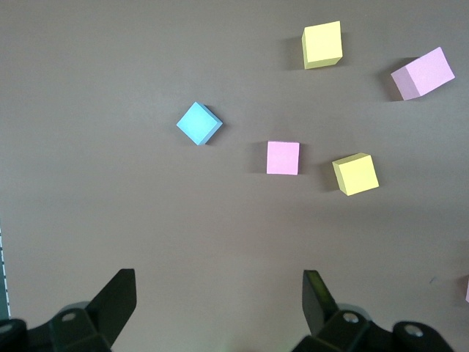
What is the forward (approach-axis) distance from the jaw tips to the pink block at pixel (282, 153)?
38.9 centimeters.
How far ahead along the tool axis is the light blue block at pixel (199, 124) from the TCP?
40.3 centimeters.
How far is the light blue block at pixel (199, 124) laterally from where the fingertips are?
Left by 6.3 centimeters.
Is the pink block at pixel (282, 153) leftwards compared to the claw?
No.
